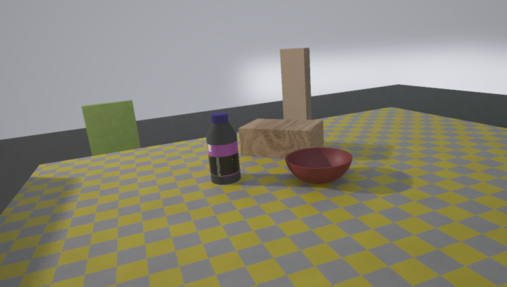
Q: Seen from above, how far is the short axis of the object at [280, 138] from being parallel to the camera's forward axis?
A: 27°
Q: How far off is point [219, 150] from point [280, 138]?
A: 162mm
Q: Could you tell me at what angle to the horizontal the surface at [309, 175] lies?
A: 64°
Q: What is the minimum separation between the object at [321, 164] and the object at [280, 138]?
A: 38mm
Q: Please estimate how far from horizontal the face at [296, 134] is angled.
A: 90°
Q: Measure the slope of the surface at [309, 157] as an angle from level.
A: 62°
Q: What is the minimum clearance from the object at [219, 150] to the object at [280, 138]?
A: 103mm
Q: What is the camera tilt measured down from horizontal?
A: 16°
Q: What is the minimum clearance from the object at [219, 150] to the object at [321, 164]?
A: 82mm
